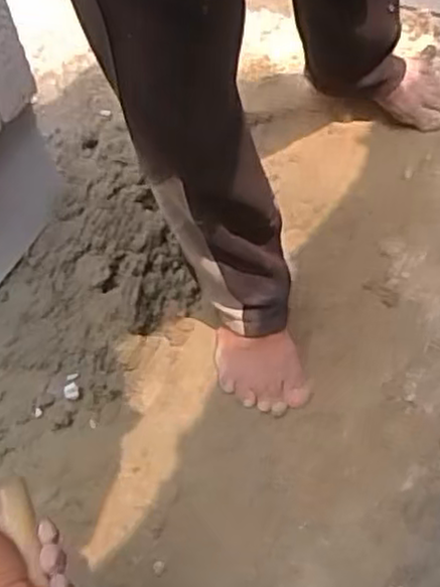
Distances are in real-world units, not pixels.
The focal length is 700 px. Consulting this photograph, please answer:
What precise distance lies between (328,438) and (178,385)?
20.9 cm

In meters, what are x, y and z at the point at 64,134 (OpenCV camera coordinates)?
(-0.245, -0.250, 1.182)

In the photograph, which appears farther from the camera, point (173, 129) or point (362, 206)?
point (362, 206)

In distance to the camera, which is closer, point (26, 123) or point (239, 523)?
point (239, 523)

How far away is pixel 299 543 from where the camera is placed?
0.78 m

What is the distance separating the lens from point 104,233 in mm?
978

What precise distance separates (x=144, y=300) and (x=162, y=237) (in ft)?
0.32

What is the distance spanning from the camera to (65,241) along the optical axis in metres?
1.00

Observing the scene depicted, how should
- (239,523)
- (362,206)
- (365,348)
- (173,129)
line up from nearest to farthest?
1. (173,129)
2. (239,523)
3. (365,348)
4. (362,206)

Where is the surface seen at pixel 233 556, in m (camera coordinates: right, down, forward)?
(0.015, 0.304, 0.783)

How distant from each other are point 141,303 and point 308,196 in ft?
1.03

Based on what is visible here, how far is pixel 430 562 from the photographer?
745 mm

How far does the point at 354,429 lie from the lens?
849mm

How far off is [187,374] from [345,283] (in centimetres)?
25.2

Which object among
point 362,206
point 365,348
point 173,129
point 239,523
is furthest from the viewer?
point 362,206

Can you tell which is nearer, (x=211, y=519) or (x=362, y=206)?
(x=211, y=519)

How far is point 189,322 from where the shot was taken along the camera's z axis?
3.153ft

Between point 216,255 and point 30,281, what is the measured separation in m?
0.33

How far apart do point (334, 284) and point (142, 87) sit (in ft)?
1.56

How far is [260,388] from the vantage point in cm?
87.7

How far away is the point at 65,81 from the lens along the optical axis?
1.27m

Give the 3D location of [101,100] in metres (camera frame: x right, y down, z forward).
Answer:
(-0.192, -0.312, 1.213)

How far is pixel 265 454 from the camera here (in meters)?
0.85
